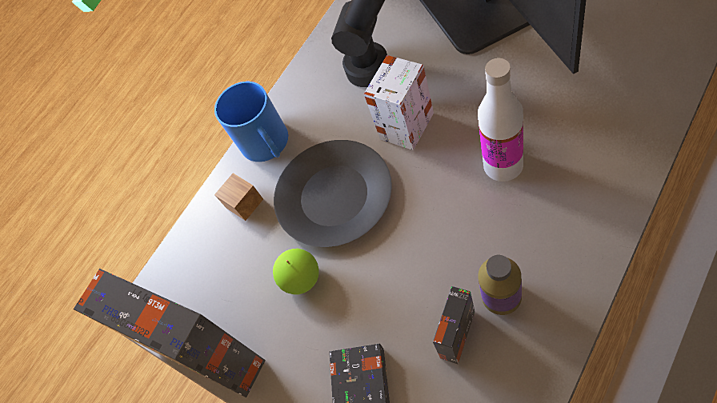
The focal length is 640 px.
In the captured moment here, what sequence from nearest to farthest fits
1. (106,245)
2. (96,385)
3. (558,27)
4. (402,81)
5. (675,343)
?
1. (675,343)
2. (558,27)
3. (402,81)
4. (96,385)
5. (106,245)

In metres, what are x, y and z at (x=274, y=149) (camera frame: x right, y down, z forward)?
(-0.133, -0.082, 1.013)

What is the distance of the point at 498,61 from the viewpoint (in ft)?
2.569

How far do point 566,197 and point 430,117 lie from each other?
25.5 cm

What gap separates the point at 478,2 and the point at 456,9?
41 mm

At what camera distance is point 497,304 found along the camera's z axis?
83.3 centimetres

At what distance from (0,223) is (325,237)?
60.72 inches

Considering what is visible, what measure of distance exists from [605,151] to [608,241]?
14.8cm

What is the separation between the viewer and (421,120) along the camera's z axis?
1012 millimetres

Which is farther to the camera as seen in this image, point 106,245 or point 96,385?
point 106,245

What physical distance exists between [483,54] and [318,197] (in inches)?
14.76

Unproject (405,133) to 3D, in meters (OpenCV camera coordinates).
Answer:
(0.073, -0.106, 0.988)

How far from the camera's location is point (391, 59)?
3.158ft

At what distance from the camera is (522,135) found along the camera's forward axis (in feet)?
2.905

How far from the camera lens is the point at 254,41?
7.131 ft

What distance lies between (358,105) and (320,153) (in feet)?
0.381

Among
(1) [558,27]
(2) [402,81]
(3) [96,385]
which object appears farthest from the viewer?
(3) [96,385]

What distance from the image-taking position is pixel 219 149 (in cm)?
198.6

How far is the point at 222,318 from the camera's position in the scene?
96.3cm

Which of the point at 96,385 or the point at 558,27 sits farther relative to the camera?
the point at 96,385

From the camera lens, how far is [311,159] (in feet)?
3.440

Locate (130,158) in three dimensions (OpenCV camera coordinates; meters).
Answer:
(-0.735, -0.138, 2.053)
